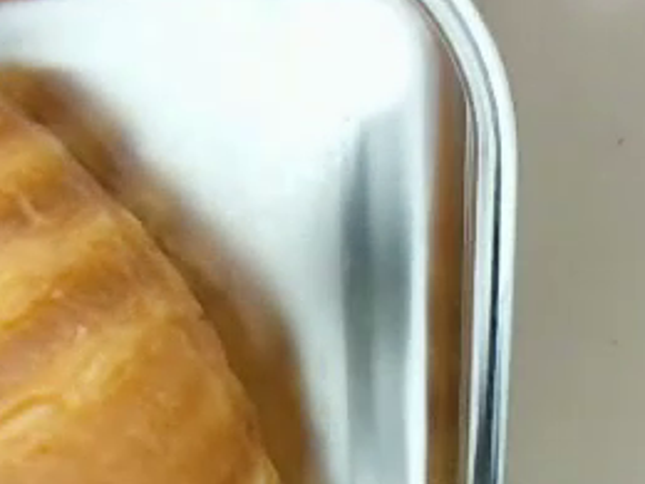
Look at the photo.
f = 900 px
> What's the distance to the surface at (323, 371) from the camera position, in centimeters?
17.0 centimeters
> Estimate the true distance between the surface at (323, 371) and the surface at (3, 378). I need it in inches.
2.4 inches
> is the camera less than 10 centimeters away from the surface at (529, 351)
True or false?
false
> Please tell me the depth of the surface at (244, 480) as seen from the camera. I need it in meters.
0.151 meters
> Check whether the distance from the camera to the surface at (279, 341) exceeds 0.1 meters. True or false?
true
